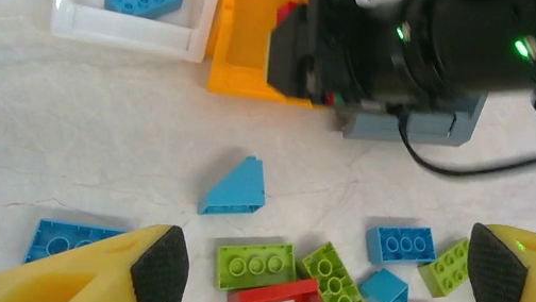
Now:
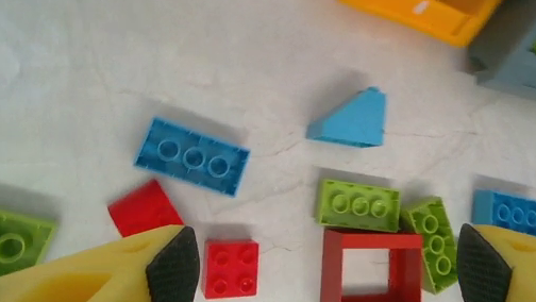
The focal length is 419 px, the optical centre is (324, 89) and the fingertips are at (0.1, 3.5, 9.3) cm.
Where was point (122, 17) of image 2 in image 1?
[6, 138]
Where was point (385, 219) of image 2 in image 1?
[284, 273]
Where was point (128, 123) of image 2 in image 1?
[15, 233]
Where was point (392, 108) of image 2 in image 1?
[275, 173]
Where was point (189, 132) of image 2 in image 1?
[78, 226]
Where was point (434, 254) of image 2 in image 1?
[334, 295]
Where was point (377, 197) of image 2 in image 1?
[272, 254]
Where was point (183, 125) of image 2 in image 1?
[72, 222]
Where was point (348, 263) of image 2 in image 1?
out of view
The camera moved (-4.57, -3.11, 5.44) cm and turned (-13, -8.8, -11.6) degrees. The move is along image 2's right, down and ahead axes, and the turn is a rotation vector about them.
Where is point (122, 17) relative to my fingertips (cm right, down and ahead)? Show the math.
Same point in image 1: (6, 138)
Lens distortion: small
Without the rotation = (6, 138) rotated by (13, 8.8, 11.6) degrees = (100, -11)
Disparity in y = -11 - 17 = -28 px
Pixels from centre = -11 - 89 = -100 px
Depth = (focal length · move down - pixels from centre · move ahead) / disparity = (419 · (-3.11) - (-100) · 5.44) / (-28) = (-1303.09 - (-544)) / (-28) = -759.09 / (-28) = 27.1 cm
Right of the camera = (x - centre x) · depth / focal length = (122 - 324) · 27.1 / 419 = -13.1 cm
Down from the camera = (y - centre y) · depth / focal length = (17 - 89) · 27.1 / 419 = -4.7 cm
Offset = (right, down, depth) - fingertips = (-13.1, -4.7, 27.1) - (0.1, 3.5, 9.3) = (-13.2, -8.2, 17.8) cm
Is that point where the fingertips would close? no
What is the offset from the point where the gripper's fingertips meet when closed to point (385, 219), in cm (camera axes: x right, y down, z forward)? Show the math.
Same point in image 1: (284, 273)
Lens distortion: small
Without the rotation = (284, 273) rotated by (13, 8.8, 11.6) degrees = (325, 163)
Disparity in x = 325 - 385 = -60 px
Pixels from centre = 325 - 324 = 1 px
Depth = (focal length · move right - pixels from centre · move ahead) / disparity = (419 · (-4.57) - 1 · 5.44) / (-60) = (-1914.83 - 5.44) / (-60) = -1920.27 / (-60) = 32.0 cm
Right of the camera = (x - centre x) · depth / focal length = (385 - 324) · 32.0 / 419 = 4.7 cm
Down from the camera = (y - centre y) · depth / focal length = (219 - 89) · 32.0 / 419 = 9.9 cm
Offset = (right, down, depth) - fingertips = (4.7, 9.9, 32.0) - (0.1, 3.5, 9.3) = (4.6, 6.4, 22.7) cm
Is that point where the fingertips would close? no
